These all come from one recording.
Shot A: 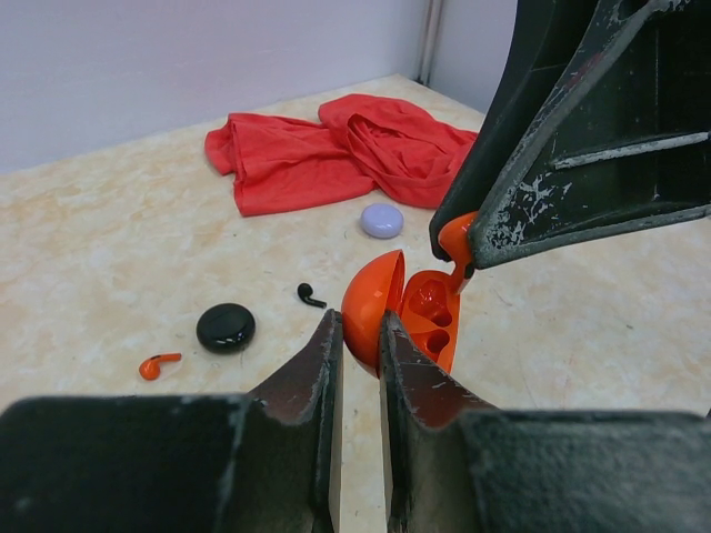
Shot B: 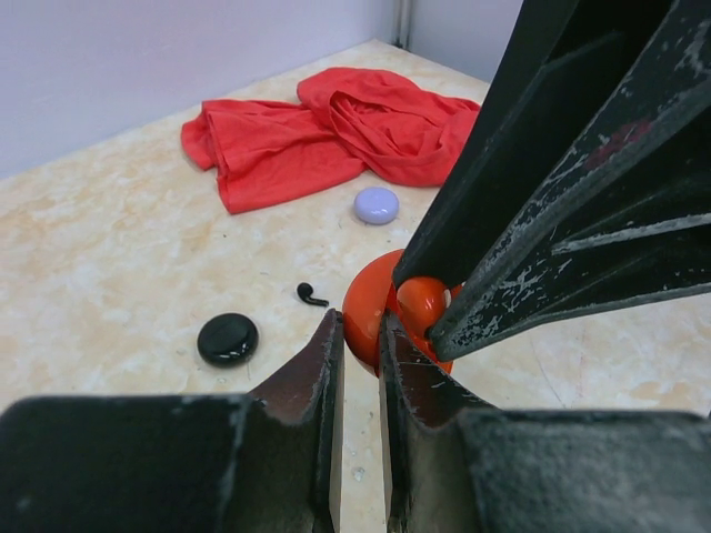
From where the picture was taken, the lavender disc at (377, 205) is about 47 centimetres away.
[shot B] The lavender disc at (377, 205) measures 5 centimetres across.
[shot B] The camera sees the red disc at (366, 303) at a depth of 14 centimetres.
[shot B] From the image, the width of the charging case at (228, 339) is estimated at 5 centimetres.
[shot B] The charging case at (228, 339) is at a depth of 35 centimetres.
